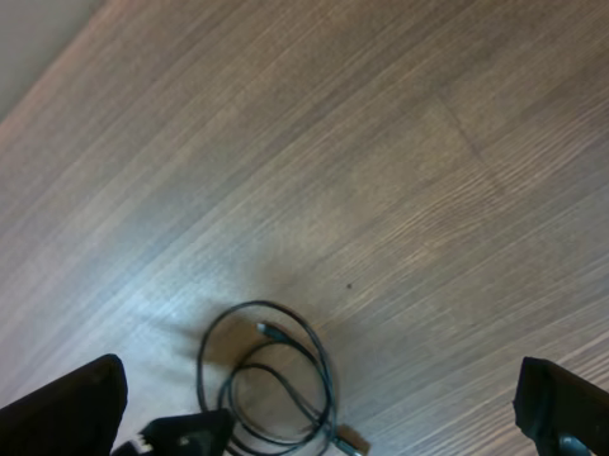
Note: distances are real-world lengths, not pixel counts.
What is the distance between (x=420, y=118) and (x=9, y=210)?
44.0 centimetres

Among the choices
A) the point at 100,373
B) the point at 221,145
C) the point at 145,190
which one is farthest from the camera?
the point at 145,190

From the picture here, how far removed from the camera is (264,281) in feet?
1.23

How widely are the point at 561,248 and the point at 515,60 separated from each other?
0.15 metres

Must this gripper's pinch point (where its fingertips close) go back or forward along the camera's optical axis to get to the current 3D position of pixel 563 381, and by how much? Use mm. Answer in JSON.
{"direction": "back", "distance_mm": 18}

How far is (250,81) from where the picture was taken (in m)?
0.37

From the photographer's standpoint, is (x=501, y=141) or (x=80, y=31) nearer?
(x=501, y=141)

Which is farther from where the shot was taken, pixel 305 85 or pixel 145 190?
pixel 145 190

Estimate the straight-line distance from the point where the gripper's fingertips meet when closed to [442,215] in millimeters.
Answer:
258

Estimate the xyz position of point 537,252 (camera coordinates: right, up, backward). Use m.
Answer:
(0.180, -0.019, -0.306)

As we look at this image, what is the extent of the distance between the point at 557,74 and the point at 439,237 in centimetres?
15.1

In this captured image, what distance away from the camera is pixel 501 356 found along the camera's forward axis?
0.32 m

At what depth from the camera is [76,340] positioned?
44.3cm

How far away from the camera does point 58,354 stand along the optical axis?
1.481 feet

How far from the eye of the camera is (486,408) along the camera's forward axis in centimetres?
32.3

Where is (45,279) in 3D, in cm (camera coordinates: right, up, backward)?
(-27.6, -5.5, -45.2)

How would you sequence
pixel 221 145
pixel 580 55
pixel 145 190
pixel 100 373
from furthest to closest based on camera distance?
1. pixel 145 190
2. pixel 221 145
3. pixel 580 55
4. pixel 100 373

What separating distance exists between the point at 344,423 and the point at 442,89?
295mm

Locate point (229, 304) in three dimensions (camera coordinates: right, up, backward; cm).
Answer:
(-6.9, -7.1, -38.8)

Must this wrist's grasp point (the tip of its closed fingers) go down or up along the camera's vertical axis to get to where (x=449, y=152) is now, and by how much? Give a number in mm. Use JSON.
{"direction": "up", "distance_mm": 95}

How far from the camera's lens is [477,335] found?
322 mm

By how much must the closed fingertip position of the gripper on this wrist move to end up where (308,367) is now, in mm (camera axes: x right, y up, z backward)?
(-1, -90, -272)

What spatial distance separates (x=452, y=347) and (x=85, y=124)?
1.340ft

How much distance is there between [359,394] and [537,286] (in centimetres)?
17.2

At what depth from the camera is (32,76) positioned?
0.44 meters

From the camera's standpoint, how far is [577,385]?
74mm

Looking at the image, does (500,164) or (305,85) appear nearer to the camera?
(500,164)
